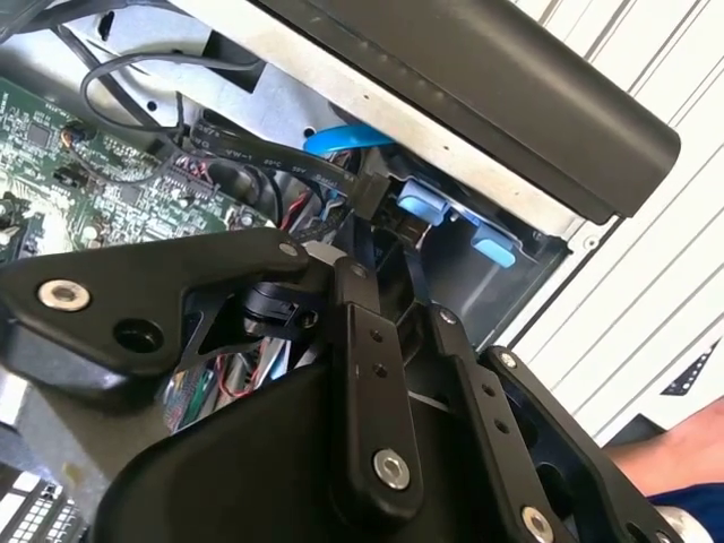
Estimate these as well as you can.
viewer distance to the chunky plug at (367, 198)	147 mm
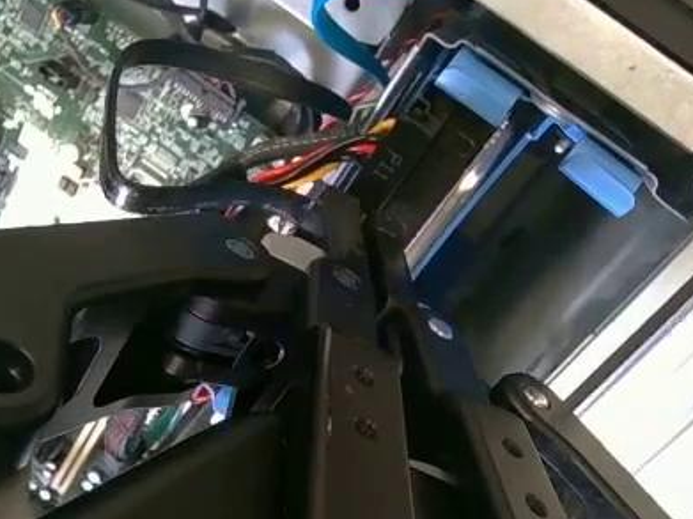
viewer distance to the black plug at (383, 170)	161 mm
